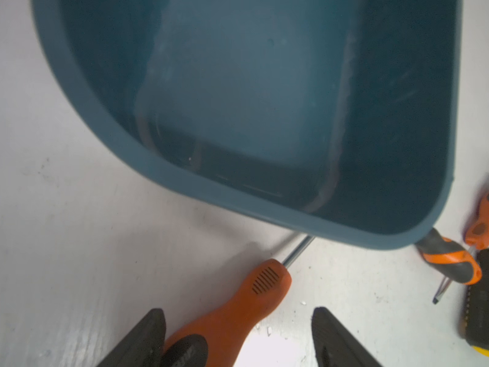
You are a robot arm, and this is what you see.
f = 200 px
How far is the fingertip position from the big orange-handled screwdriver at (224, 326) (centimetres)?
2 cm.
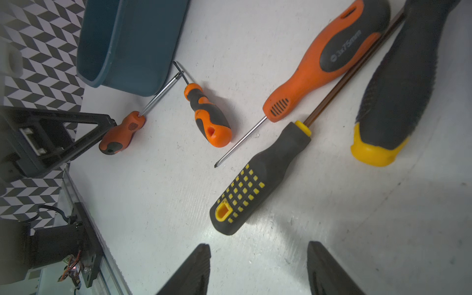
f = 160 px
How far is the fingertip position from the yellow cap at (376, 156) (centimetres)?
8 cm.
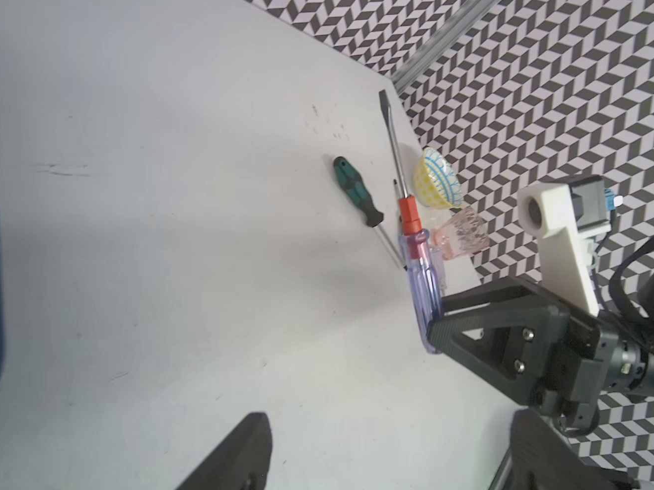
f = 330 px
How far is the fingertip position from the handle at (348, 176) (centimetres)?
38 cm.
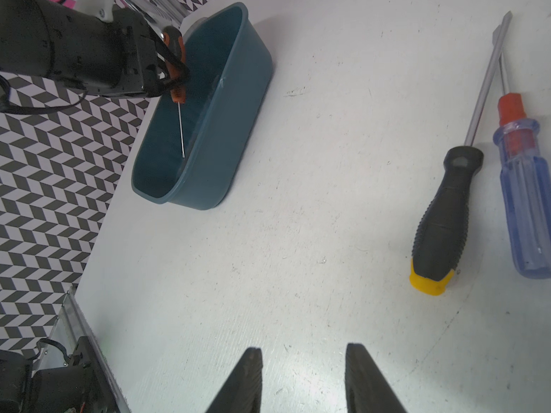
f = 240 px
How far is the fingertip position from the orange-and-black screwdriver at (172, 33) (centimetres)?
36 cm.
